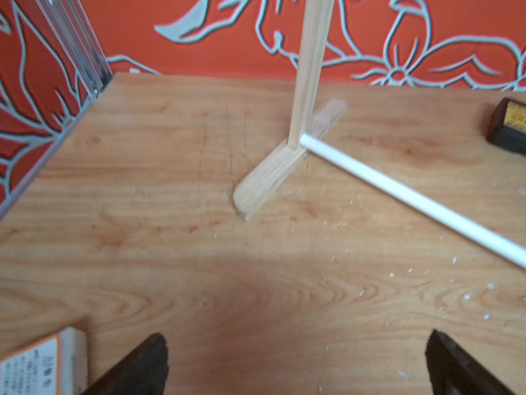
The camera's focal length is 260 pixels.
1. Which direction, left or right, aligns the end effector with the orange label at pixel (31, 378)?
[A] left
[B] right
A
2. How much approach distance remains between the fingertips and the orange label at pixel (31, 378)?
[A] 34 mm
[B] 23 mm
A
